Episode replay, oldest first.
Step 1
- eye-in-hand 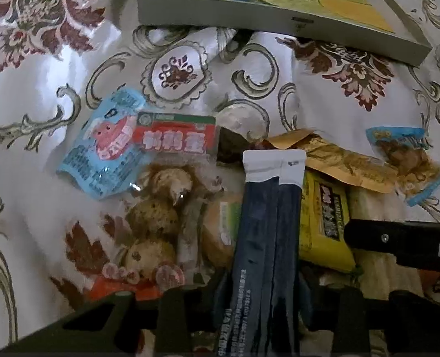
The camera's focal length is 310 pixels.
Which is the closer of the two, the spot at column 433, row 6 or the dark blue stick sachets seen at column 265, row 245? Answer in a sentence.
The dark blue stick sachets seen at column 265, row 245 are closest.

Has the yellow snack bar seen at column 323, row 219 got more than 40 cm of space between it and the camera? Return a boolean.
false

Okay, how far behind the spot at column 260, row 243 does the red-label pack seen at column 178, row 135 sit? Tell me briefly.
6.8 cm behind.

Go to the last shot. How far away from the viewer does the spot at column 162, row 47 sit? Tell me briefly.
About 27.9 cm from the camera.

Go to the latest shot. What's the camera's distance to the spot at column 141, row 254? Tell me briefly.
16.5 cm, roughly.

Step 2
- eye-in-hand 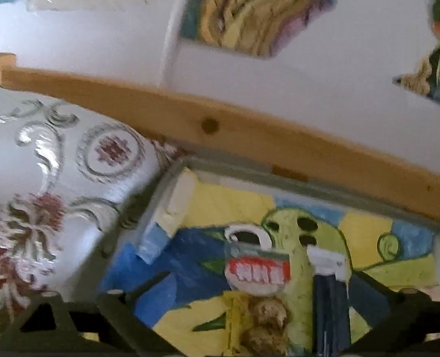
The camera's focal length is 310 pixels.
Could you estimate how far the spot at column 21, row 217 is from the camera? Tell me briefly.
The depth is 22.2 cm.

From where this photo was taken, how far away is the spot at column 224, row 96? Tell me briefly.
40.2 cm.

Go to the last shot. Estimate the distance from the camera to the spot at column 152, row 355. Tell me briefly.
Maybe 6.1 cm.

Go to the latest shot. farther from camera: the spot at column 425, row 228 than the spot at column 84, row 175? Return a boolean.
true

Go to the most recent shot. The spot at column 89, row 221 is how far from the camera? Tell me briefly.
25.0 cm, roughly.

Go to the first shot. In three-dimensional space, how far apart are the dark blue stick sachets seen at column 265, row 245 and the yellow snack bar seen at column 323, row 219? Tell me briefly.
Roughly 5.9 cm.

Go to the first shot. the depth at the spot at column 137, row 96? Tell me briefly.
The spot at column 137, row 96 sits about 23.4 cm away.

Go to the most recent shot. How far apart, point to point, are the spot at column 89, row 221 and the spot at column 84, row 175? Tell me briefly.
It's about 4.4 cm.

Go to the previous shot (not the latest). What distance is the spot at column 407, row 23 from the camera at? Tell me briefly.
That's 33.2 cm.

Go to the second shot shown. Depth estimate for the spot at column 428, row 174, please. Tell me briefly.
The depth is 31.4 cm.

